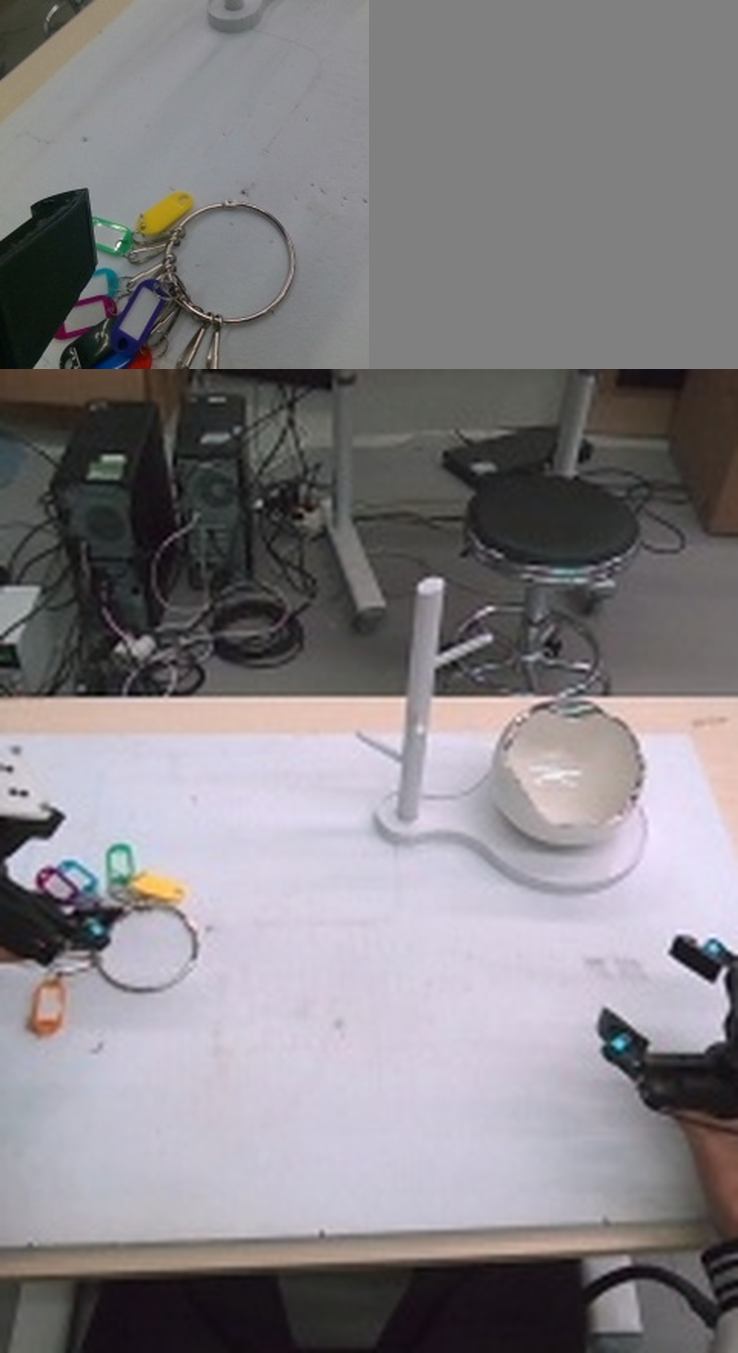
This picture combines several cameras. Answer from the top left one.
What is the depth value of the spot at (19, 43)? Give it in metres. Around 1.427 metres.
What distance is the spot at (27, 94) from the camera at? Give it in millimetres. 367 millimetres, roughly.
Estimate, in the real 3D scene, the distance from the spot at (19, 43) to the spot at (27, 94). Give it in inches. Around 49.8 inches.
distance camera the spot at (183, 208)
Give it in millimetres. It's 253 millimetres away.
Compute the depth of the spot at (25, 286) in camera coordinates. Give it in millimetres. Somewhere near 65 millimetres.
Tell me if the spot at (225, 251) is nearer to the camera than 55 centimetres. Yes.
